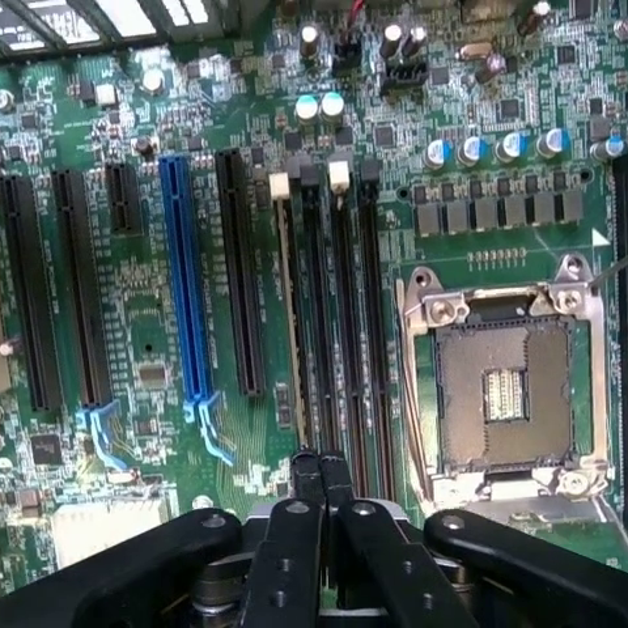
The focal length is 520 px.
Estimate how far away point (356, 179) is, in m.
0.19
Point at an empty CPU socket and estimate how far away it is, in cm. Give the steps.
Location: (506, 391)
Edge pixels: (502, 323), (507, 469)
Size in pixels = sqrt((507 - 502)**2 + (469 - 323)**2) = 146 px
True size ~ 5.7 cm
Depth = focal length * true size / size in pixels = 520 * 5.7 / 146 = 20.3 cm
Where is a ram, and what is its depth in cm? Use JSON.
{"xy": [287, 314], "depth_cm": 19.5}
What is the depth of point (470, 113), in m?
0.19
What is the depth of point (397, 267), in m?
0.19
